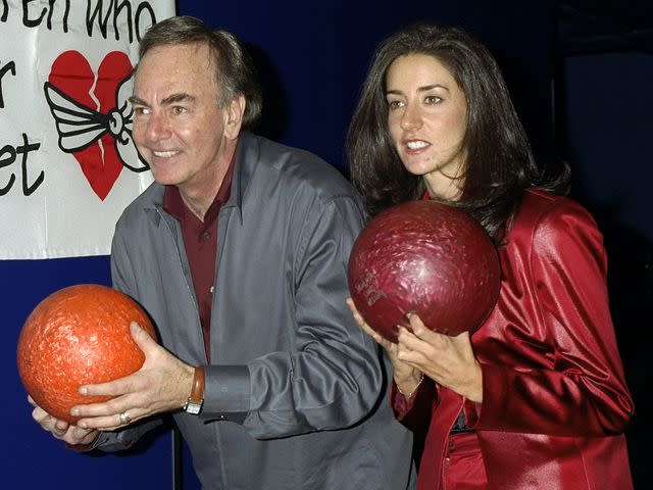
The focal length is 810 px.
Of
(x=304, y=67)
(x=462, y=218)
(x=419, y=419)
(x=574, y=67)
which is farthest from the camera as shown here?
(x=574, y=67)

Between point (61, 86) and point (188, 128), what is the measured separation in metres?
0.72

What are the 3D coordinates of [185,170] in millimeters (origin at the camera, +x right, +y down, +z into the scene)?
(-342, -179, 1958)

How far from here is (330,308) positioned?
1.83m

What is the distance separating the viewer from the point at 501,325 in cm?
167

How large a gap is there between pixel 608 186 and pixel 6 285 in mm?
7813

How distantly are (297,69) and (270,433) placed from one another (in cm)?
212

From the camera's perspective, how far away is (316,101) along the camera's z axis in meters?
3.66

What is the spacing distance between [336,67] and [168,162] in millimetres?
1978

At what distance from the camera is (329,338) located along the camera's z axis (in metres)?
1.83

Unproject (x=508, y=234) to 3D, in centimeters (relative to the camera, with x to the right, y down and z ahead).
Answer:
(37, -2, 165)

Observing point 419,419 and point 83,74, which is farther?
point 83,74

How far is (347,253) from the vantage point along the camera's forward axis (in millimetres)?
1864

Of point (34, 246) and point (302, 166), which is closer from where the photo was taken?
point (302, 166)

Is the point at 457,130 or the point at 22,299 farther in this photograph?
the point at 22,299

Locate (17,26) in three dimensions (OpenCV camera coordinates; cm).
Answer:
(-88, -62, 231)

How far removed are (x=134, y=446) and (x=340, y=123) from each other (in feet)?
5.86

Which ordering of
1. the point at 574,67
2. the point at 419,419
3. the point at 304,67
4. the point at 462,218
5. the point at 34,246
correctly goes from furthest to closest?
the point at 574,67 → the point at 304,67 → the point at 34,246 → the point at 419,419 → the point at 462,218

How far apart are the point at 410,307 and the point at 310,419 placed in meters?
0.42

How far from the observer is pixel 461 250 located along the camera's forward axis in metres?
1.51

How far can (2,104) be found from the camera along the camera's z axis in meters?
2.29

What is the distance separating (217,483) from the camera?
2066mm

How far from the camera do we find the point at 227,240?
6.46 feet
